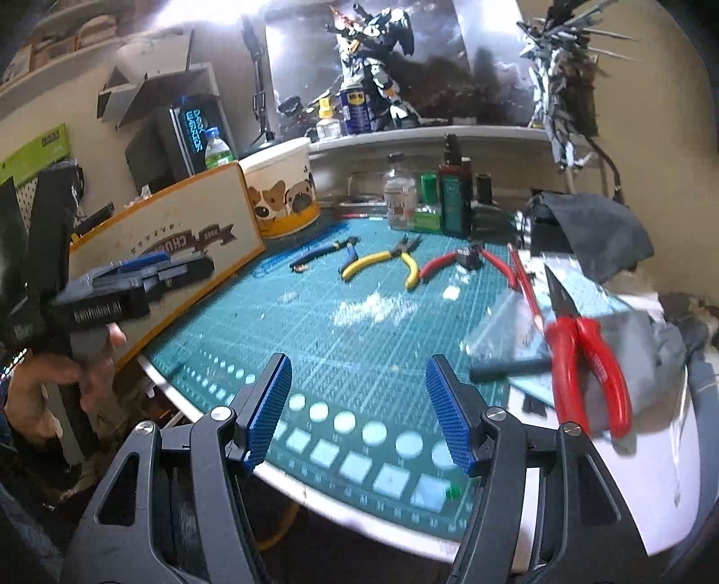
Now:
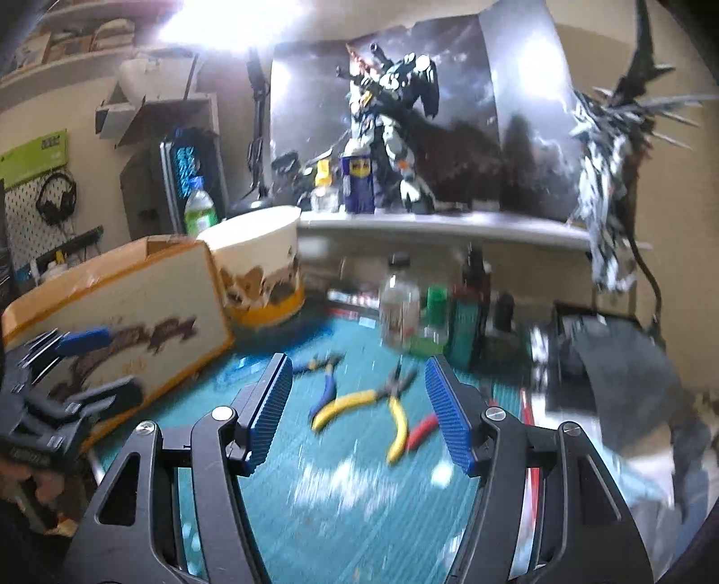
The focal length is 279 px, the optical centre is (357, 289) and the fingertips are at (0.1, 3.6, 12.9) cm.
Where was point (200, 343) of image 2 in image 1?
[236, 248]
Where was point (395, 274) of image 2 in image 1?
[393, 168]
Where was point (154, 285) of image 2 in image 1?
[196, 199]
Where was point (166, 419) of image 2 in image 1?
[212, 308]
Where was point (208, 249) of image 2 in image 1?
[239, 167]
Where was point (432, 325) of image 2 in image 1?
[428, 204]
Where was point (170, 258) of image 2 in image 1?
[208, 177]
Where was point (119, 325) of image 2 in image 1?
[169, 233]
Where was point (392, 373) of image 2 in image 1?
[401, 241]
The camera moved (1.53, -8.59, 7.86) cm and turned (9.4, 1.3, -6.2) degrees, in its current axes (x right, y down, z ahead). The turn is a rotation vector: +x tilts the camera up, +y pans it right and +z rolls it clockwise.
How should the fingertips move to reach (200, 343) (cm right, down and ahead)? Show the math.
In image 1: (236, 248)
Lens distortion: too large to triangulate
Estimated depth ≈ 30.3 cm
Right of the camera ≈ -19.6 cm
Down from the camera ≈ 6.7 cm
From the fingertips = (right, down, depth) - fingertips = (-19.6, 6.7, 30.3) - (0.1, 3.6, 12.9) = (-19.7, 3.1, 17.4) cm
Between the fingers? no
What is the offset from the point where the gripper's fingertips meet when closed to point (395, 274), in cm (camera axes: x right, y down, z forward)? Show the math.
In image 1: (393, 168)
Lens distortion: too large to triangulate
Estimated depth ≈ 30.9 cm
Right of the camera = (x - centre x) × depth / focal length = (395 - 357) × 30.9 / 279 = 4.2 cm
Down from the camera = (y - centre y) × depth / focal length = (274 - 289) × 30.9 / 279 = -1.7 cm
From the fingertips = (right, down, depth) - fingertips = (4.2, -1.7, 30.9) - (0.1, 3.6, 12.9) = (4.1, -5.3, 18.0) cm
Between the fingers? no
